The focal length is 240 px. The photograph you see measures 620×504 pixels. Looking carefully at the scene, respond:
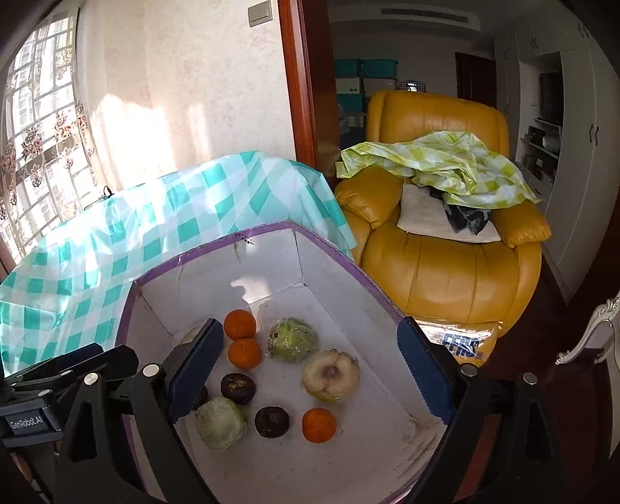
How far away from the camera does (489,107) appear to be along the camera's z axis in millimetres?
854

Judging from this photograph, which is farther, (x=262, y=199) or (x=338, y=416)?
(x=262, y=199)

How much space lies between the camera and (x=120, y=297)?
399 millimetres

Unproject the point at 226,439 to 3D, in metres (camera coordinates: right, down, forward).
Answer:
(-0.084, 0.179, 0.173)

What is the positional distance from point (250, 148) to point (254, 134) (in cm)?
5.9

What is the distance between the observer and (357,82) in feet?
10.046

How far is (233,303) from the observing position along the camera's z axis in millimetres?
353

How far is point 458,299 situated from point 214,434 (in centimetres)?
80.0

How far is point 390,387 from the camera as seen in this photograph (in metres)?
0.230

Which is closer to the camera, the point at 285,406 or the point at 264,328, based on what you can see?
the point at 285,406

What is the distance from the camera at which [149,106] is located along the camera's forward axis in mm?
795

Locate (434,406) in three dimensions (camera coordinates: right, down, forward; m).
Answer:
(0.045, 0.054, 0.066)

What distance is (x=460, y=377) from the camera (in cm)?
6.3

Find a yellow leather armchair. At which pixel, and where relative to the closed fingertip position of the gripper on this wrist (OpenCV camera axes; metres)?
(445, 248), offset (0.479, -0.070, 0.634)

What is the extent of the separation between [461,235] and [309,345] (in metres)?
0.763

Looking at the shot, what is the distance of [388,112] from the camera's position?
1.087 meters

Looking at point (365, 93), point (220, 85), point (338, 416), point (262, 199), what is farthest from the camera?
point (365, 93)

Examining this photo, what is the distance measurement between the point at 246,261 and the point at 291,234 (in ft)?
0.252
